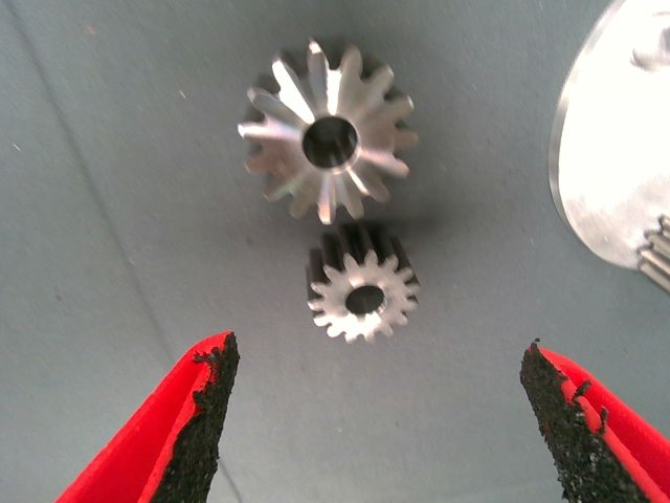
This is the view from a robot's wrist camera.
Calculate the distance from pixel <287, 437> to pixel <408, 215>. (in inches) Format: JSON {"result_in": 6}
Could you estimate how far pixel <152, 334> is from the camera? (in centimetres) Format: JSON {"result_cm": 19}
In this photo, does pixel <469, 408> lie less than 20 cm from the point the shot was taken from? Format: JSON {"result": false}
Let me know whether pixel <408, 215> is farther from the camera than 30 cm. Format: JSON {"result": false}
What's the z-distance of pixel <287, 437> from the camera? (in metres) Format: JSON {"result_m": 0.24}
